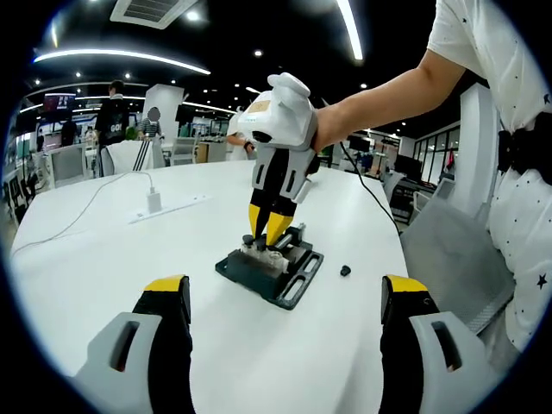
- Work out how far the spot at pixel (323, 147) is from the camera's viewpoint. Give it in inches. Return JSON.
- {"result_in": 8.6}
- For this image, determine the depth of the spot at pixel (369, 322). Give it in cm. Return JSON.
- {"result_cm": 18.8}
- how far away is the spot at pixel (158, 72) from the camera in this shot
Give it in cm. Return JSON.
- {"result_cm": 345.8}
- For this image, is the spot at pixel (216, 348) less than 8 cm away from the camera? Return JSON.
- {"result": false}
